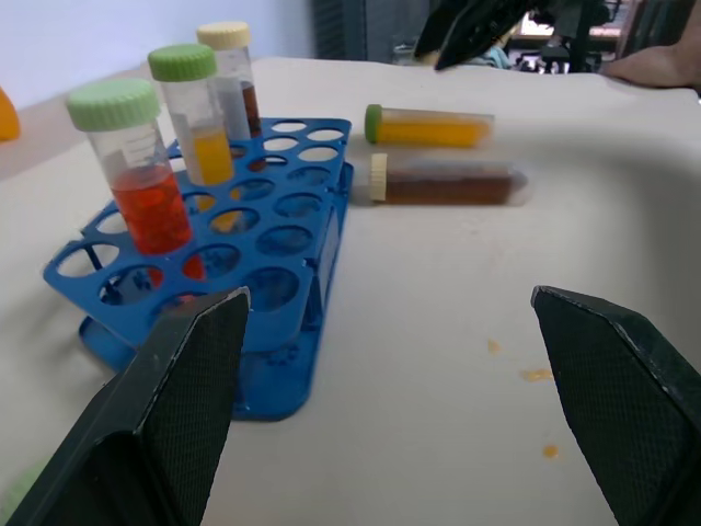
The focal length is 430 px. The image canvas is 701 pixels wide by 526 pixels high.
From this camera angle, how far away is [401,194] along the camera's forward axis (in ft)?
1.044

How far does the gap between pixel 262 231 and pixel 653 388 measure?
185 mm

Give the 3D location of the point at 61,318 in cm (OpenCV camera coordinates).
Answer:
(-15.8, 2.9, 23.9)

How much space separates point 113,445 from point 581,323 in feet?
0.263

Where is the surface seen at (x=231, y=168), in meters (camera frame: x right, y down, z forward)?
(-0.072, -0.061, 0.270)

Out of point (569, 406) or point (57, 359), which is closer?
point (569, 406)

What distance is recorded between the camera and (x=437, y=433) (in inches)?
6.85

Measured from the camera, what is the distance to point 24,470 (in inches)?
6.68

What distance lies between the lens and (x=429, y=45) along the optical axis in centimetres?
32.6

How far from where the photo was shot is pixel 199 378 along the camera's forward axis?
0.073 meters

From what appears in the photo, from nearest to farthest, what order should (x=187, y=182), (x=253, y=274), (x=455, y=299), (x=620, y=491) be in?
(x=620, y=491), (x=253, y=274), (x=455, y=299), (x=187, y=182)

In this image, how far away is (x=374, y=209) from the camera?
31.8 centimetres

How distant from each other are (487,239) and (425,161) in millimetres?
123

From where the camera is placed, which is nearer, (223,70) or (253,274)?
(253,274)

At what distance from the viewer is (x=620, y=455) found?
7.1 centimetres

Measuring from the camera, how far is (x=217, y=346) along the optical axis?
0.268 ft

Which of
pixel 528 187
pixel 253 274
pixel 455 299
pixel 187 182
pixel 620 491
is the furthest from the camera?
pixel 528 187

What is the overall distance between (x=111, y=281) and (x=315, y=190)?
11.7 centimetres

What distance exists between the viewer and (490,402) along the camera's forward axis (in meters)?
0.184

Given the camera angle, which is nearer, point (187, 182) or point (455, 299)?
point (455, 299)

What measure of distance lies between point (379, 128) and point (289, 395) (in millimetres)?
282

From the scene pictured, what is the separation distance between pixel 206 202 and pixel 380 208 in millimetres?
124

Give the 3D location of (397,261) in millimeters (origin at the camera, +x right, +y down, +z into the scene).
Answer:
(30, -3, 267)
